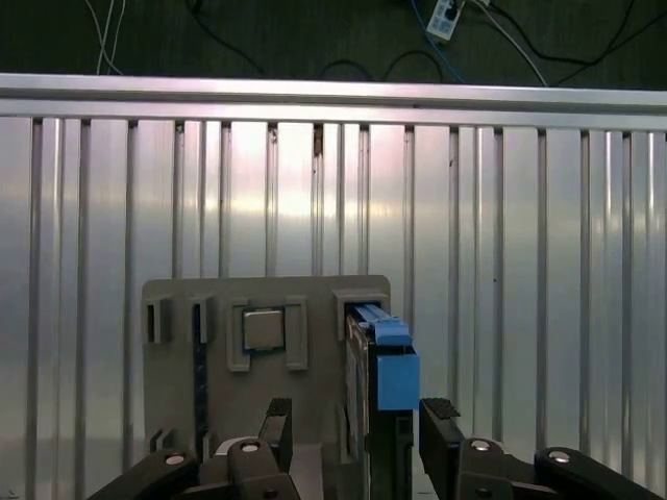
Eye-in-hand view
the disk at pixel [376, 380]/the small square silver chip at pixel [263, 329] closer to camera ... the disk
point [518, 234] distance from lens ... 36.7 cm
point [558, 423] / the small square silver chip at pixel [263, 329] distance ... 27.3 cm
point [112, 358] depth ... 34.9 cm
